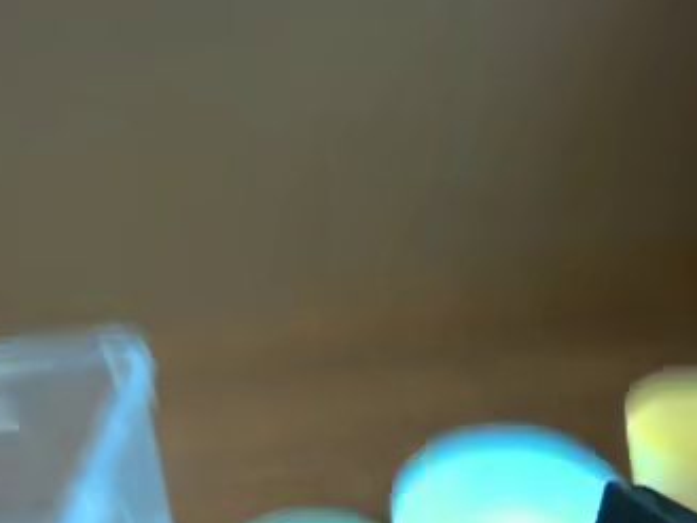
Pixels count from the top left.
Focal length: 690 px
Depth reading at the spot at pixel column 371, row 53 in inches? 23.3 in
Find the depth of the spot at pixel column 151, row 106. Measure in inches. 23.1 in
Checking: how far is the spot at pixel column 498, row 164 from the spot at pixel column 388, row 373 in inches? 8.8 in
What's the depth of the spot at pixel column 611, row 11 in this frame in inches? 23.6 in
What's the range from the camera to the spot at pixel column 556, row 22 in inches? 23.5 in
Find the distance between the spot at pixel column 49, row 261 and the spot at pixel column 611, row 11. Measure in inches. 21.7 in
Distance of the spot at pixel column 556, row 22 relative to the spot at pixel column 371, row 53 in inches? 6.2 in
